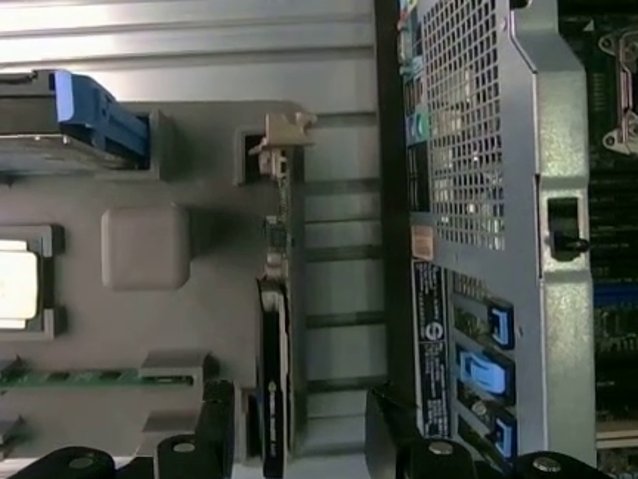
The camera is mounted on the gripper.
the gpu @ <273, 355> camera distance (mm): 269
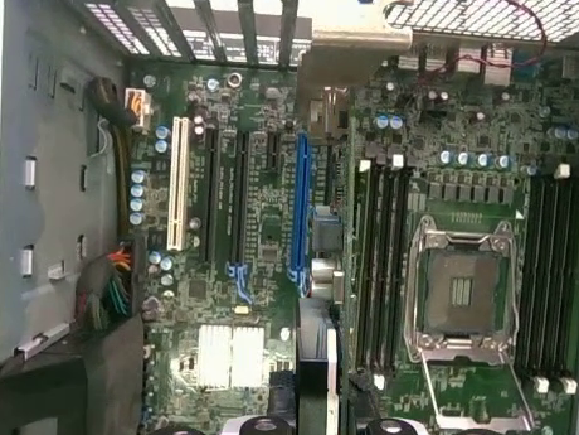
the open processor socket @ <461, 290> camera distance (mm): 343
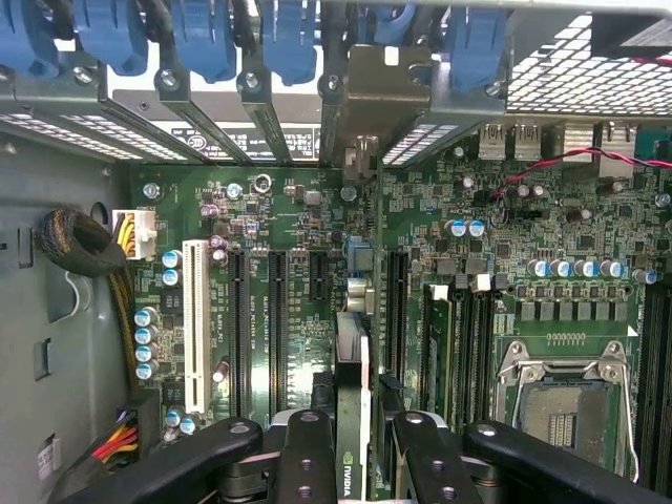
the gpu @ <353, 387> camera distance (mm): 129
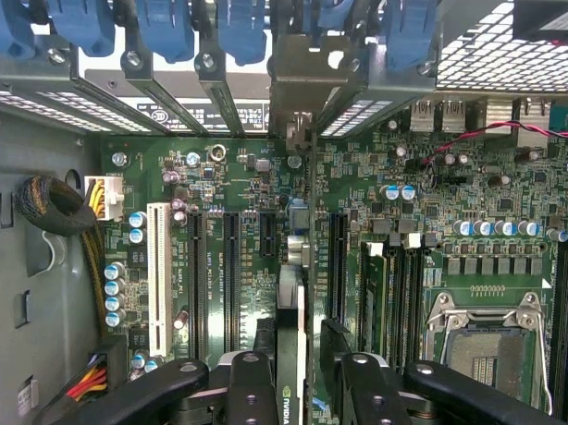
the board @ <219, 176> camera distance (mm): 210
